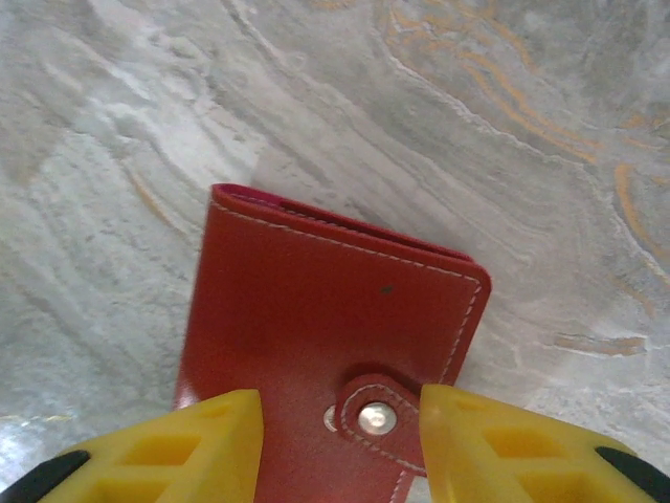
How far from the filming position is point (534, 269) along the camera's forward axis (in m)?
0.113

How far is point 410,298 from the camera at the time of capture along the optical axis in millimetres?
99

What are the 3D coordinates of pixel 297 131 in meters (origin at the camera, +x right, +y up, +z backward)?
(-0.011, 0.033, -0.112)

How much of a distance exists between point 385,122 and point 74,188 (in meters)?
0.096

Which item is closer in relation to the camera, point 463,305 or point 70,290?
point 463,305

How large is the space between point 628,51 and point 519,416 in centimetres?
8.9

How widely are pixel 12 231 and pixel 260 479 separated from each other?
11.2 centimetres

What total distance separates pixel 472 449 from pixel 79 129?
0.131 metres

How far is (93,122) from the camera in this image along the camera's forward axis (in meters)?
0.118

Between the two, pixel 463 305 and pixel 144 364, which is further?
pixel 144 364

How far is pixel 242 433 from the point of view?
0.257ft

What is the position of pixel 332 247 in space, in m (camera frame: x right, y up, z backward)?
(-0.001, 0.001, -0.097)

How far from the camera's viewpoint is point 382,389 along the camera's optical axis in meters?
0.102

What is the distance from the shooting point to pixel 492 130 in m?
0.105

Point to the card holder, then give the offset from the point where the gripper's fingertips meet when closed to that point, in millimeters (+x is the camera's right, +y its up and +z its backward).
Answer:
(313,304), offset (-7, 22, -8)

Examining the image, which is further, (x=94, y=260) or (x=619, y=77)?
(x=94, y=260)

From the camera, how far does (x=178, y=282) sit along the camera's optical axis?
0.128 meters

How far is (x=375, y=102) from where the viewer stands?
0.107 meters
